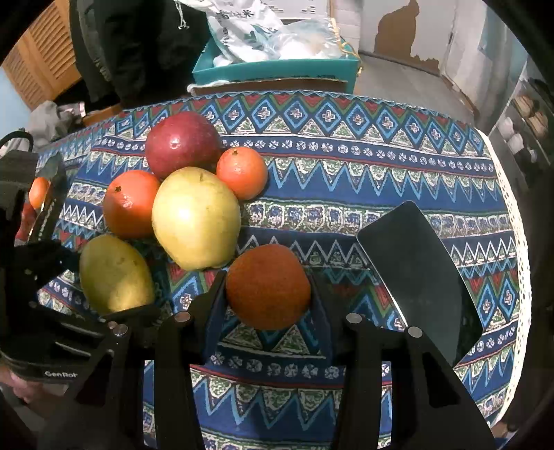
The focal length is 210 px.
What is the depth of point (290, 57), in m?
0.348
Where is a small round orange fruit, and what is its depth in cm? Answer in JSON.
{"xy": [241, 168], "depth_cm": 16.4}
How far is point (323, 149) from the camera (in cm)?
20.5
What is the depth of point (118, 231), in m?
0.153
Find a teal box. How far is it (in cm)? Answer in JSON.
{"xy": [343, 69], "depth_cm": 32.8}
